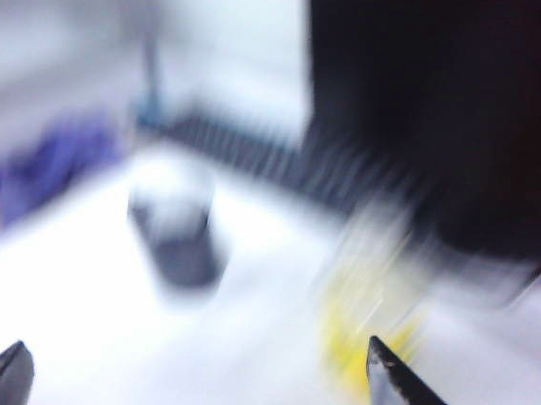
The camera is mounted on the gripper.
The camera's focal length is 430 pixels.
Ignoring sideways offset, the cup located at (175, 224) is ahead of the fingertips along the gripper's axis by 0.242 meters.
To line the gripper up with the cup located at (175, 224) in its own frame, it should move 0.056 meters to the left and 0.157 meters down.
